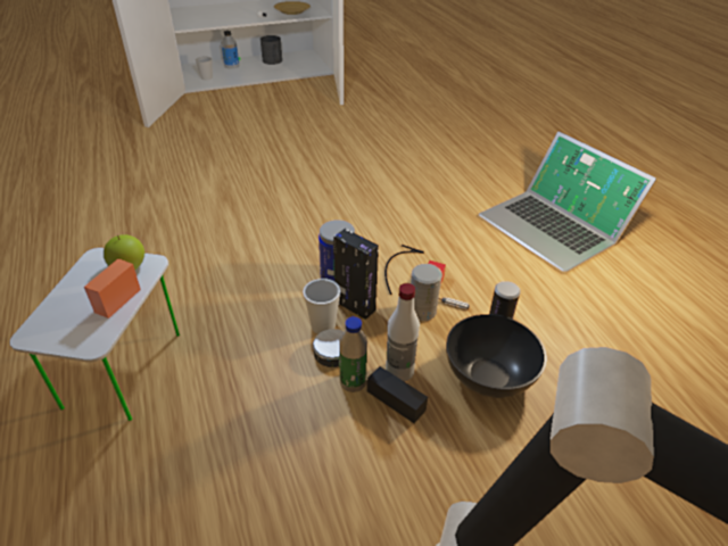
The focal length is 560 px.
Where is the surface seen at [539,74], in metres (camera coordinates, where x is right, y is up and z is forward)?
(0.750, 0.847, 2.406)

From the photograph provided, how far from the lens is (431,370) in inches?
46.20

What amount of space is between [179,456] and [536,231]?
1.049 meters

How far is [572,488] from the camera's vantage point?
0.576 meters

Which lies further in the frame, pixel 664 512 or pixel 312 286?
pixel 312 286

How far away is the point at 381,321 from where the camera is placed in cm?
127.9

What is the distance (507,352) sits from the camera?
1192 millimetres

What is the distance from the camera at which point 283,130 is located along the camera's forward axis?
197.9cm

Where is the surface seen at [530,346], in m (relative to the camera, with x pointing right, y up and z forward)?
(0.343, -0.151, 1.159)

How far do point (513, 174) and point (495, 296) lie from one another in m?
0.730

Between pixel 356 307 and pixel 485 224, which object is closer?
pixel 356 307

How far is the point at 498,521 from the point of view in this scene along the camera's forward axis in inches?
25.93

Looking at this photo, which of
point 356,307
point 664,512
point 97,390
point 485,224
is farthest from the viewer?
point 485,224

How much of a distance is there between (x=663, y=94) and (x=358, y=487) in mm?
2077

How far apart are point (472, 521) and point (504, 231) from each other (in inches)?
37.51

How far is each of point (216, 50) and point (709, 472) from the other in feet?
7.956

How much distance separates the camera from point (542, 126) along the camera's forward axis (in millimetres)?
2032

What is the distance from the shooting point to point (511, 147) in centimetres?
191.2

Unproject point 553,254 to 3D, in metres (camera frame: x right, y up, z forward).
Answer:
(0.489, 0.048, 1.455)

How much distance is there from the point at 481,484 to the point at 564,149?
1009 millimetres

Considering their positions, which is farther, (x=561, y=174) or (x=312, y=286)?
(x=561, y=174)

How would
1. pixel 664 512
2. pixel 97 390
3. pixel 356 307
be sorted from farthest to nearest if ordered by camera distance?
pixel 356 307 → pixel 97 390 → pixel 664 512

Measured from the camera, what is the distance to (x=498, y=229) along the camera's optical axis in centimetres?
154.2
